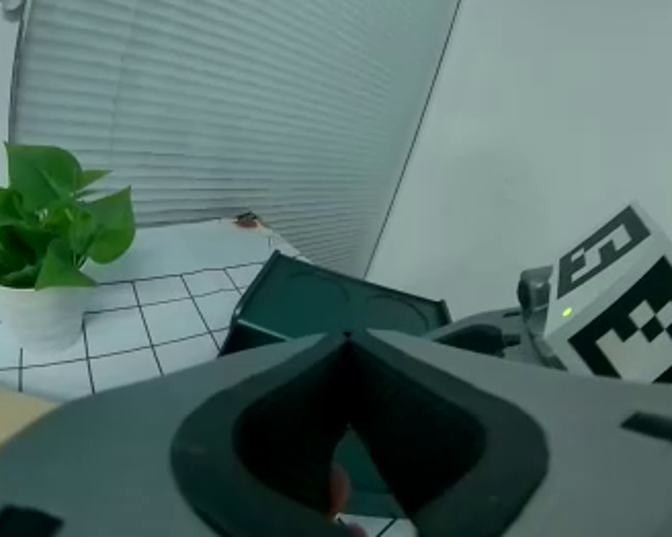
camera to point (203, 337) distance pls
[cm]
It's 36.4 cm away.
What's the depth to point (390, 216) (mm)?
Its depth is about 1180 mm.
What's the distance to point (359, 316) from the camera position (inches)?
Roughly 14.7 in from the viewpoint.
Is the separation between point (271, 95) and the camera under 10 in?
No.
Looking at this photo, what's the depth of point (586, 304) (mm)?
It's roughly 104 mm from the lens.
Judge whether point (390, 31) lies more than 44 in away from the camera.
No.
